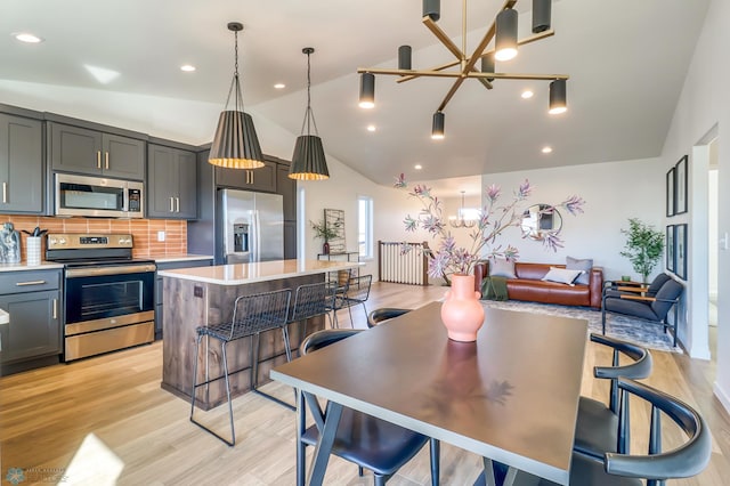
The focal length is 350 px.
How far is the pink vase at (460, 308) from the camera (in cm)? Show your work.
Opposite edges: (462, 274), (462, 342)
Real size ≈ 29.2 cm
Apparent size = 342 - 274 = 68 px
Depth = focal length · real size / apparent size = 350 · 29.2 / 68 = 150.3 cm
